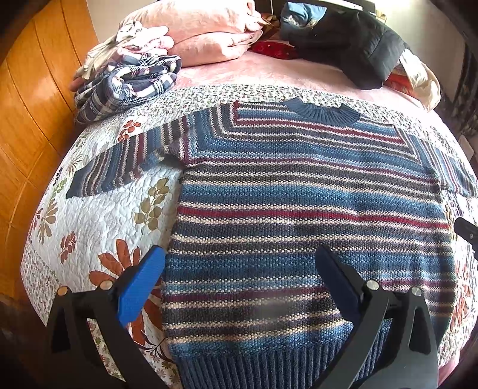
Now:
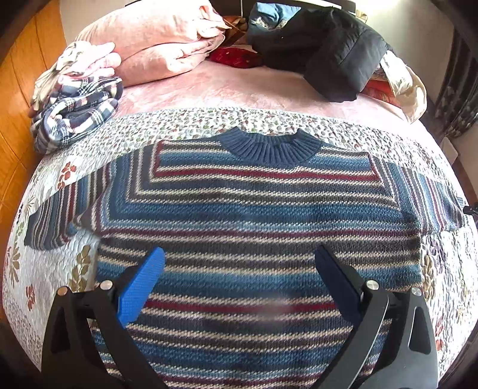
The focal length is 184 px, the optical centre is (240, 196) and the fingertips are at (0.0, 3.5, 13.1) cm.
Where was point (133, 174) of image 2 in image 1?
[214, 122]
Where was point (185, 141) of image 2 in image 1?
[257, 103]
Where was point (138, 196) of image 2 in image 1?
[225, 135]
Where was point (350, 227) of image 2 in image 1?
[388, 168]
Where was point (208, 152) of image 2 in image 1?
[279, 111]
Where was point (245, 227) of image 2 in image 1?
[318, 158]
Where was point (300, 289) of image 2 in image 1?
[362, 203]
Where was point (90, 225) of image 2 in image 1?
[179, 153]
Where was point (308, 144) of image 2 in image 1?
[350, 114]
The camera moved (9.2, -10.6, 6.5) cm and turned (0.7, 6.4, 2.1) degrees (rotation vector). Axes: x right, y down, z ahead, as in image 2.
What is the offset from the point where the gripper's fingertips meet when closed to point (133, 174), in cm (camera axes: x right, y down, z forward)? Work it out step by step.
Match in image 1: (214, 122)
Lens distortion: too large to triangulate
Depth ≈ 28.4 cm
Right of the camera ≈ -18.9 cm
Down from the camera ≈ -3.9 cm
From the fingertips = (right, down, depth) − fingertips = (-18.9, -3.9, 28.4) − (0.0, 3.5, 13.1) = (-18.9, -7.4, 15.3) cm
If I closed now, would that point be between the fingertips? no
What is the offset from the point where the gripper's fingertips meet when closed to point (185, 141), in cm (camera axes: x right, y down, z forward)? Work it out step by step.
Match in image 1: (257, 103)
Lens distortion: too large to triangulate
Depth ≈ 32.1 cm
Right of the camera ≈ -10.2 cm
Down from the camera ≈ -10.3 cm
From the fingertips = (right, down, depth) − fingertips = (-10.2, -10.3, 32.1) − (0.0, 3.5, 13.1) = (-10.2, -13.8, 19.0) cm
If I closed now, would that point be between the fingertips? no
